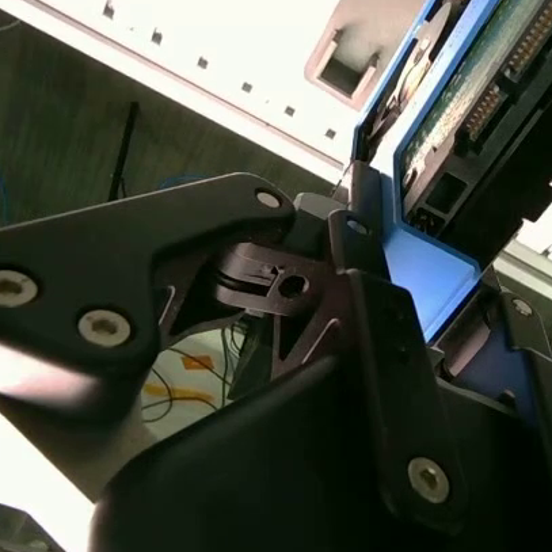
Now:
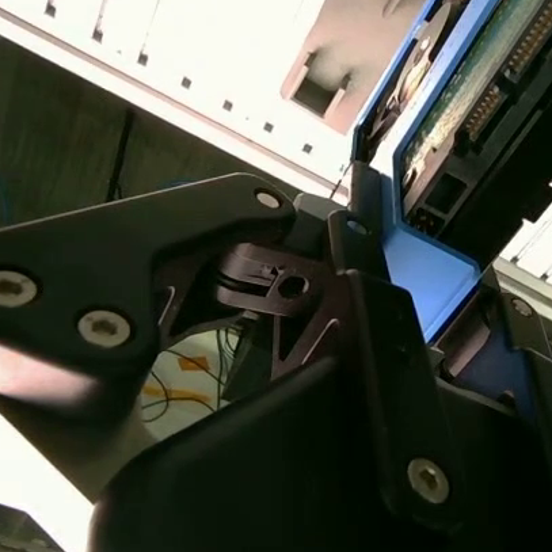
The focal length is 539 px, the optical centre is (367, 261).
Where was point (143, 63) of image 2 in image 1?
[156, 41]
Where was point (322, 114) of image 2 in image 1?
[349, 95]
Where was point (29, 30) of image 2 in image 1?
[34, 5]
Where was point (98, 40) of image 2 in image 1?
[109, 16]
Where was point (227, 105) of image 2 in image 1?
[246, 87]
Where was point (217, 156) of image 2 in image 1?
[226, 147]
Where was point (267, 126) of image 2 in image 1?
[288, 110]
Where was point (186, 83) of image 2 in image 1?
[202, 63]
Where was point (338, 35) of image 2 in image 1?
[367, 10]
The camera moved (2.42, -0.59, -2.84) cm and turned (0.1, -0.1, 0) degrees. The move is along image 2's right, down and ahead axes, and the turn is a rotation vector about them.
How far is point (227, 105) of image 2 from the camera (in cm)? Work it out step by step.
Match in image 1: (246, 87)
Lens distortion: small
Without the rotation = (246, 87) rotated by (-0.1, 0.1, 0) degrees = (247, 88)
Shift in x = 247 - 227 = 20 px
Pixels from centre = 247 - 367 = -120 px
Depth = (focal length * move right - pixels from centre * move ahead) / shift = (539 * 2.42 - (-120) * (-2.84)) / 20 = (1304.38 - 340.8) / 20 = 963.58 / 20 = 48.2 cm
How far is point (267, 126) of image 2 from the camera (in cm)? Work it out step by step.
Match in image 1: (288, 110)
Lens distortion: small
Without the rotation = (288, 110) rotated by (-0.1, 0.1, 0) degrees = (289, 111)
Shift in x = 289 - 267 = 22 px
Pixels from centre = 289 - 367 = -78 px
Depth = (focal length * move right - pixels from centre * move ahead) / shift = (539 * 2.42 - (-78) * (-2.84)) / 22 = (1304.38 - 221.52) / 22 = 1082.86 / 22 = 49.2 cm
